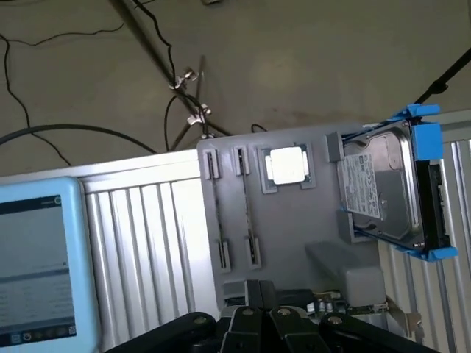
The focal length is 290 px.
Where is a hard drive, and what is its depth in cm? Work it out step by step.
Location: (377, 169)
Endpoints: (371, 130), (386, 239)
Apparent size = sqrt((386 - 371)**2 + (239 - 130)**2) = 110 px
Actual size ~ 10.1 cm
Depth = focal length * actual size / apparent size = 290 * 10.1 / 110 = 26.6 cm
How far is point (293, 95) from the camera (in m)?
1.22
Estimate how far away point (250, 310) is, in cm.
10.9
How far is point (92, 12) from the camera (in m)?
1.24
